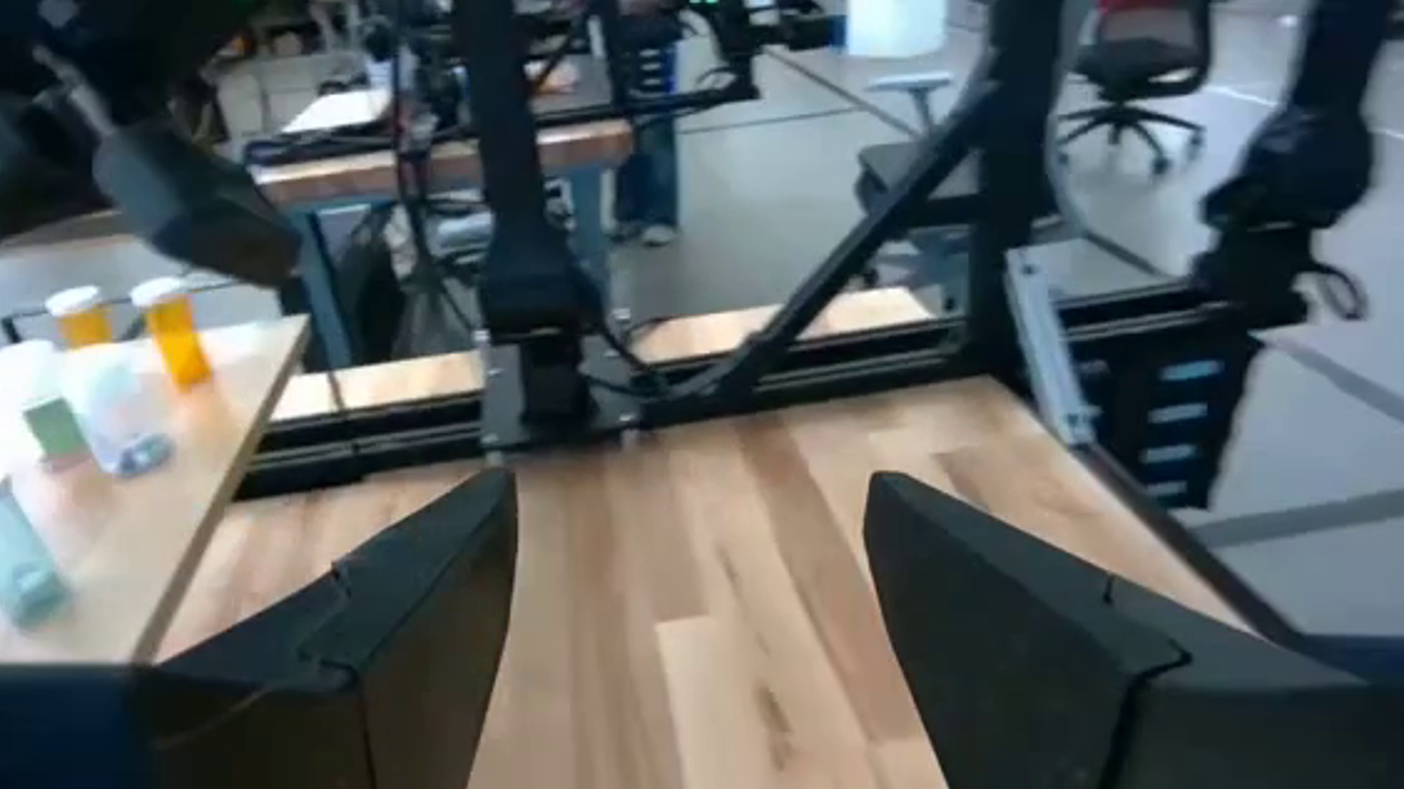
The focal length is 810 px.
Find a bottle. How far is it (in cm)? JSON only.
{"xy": [163, 299], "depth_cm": 47.3}
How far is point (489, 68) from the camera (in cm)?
50.4
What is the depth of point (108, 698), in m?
0.034
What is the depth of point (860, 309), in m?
0.774
